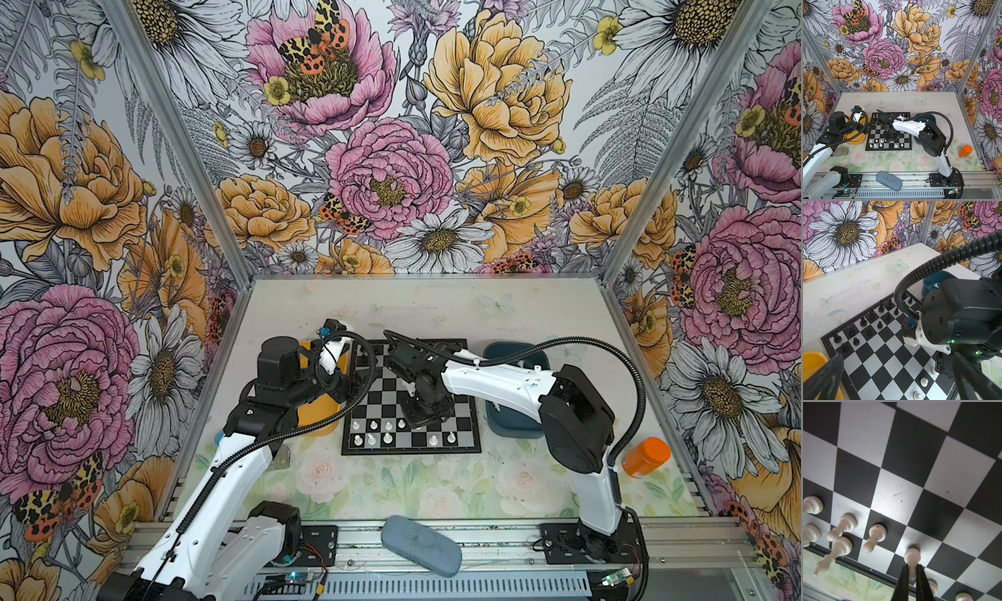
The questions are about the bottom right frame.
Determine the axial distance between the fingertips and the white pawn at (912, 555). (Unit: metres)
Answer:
0.012
